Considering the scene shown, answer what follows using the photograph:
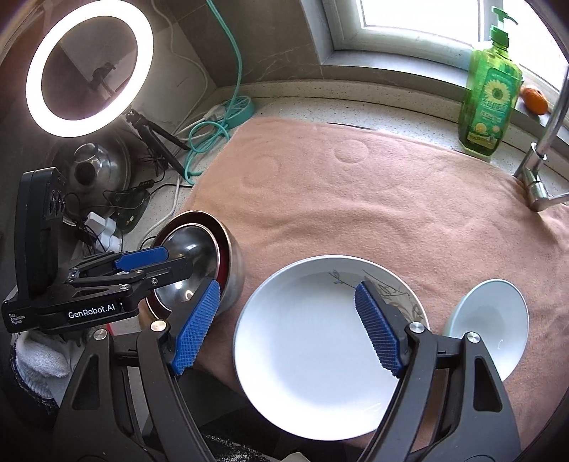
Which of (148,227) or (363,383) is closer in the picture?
(363,383)

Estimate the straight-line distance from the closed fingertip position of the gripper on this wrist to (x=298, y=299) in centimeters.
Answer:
9.0

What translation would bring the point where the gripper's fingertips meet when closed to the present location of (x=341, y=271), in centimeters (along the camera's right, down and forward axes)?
(5.1, 0.7, 6.5)

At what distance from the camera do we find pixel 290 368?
18.8cm

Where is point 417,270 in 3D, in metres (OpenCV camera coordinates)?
(0.145, 0.050, 0.204)

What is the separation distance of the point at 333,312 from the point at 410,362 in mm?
152

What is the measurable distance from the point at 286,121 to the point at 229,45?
0.931 feet

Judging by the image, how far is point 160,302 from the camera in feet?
0.690

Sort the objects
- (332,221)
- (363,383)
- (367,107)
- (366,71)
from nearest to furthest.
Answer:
1. (363,383)
2. (332,221)
3. (366,71)
4. (367,107)

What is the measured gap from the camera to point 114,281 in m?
0.108

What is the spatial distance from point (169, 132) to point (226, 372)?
0.558 meters

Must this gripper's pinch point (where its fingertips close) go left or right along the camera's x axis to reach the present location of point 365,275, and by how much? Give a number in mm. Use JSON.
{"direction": "right", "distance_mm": 71}

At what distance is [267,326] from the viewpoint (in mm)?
200

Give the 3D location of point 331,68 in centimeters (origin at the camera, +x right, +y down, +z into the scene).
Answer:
(9.8, -33.2, 37.1)

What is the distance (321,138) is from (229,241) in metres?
0.230

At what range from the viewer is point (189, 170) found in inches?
18.11

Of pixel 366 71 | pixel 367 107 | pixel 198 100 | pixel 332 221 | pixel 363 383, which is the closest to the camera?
pixel 363 383

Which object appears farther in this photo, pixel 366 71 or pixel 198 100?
pixel 198 100

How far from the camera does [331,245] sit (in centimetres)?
25.2

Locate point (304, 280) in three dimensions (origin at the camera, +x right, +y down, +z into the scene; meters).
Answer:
(0.019, 0.054, 0.205)

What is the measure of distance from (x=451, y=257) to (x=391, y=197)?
107mm

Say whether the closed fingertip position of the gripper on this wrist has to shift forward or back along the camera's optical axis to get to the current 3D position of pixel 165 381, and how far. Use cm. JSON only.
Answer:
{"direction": "back", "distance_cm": 8.4}

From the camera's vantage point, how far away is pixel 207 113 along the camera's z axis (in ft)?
1.467

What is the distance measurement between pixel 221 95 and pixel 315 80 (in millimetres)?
311

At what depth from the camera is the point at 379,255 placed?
228 millimetres

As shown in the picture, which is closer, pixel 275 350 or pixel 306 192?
pixel 275 350

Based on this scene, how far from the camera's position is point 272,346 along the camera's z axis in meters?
0.195
